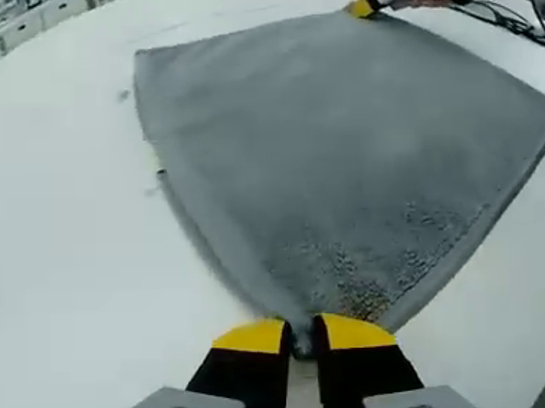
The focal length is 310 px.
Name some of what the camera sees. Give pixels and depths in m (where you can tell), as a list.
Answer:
- grey towel (341, 138): 0.201 m
- white table (25, 249)

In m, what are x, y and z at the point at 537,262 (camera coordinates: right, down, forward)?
(0.154, 0.040, 0.129)

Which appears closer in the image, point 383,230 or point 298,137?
point 383,230

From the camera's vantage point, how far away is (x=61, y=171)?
0.688ft

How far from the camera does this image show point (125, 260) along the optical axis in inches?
6.18

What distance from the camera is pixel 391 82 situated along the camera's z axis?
0.245m

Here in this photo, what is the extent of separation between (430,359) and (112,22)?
749 mm

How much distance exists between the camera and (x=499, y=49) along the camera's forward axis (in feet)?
1.094

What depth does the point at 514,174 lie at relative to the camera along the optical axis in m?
0.169

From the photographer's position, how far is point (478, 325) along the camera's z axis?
0.381 ft

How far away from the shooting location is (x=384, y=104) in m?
0.225

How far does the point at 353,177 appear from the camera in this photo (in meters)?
0.179

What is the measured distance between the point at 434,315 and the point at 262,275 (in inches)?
3.38

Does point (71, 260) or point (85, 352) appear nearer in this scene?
point (85, 352)

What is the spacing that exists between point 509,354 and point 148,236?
203 mm

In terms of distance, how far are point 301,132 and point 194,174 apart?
0.256 ft

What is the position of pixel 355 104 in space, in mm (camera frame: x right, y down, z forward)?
(65, -79, 226)

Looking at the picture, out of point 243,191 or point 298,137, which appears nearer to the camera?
point 243,191
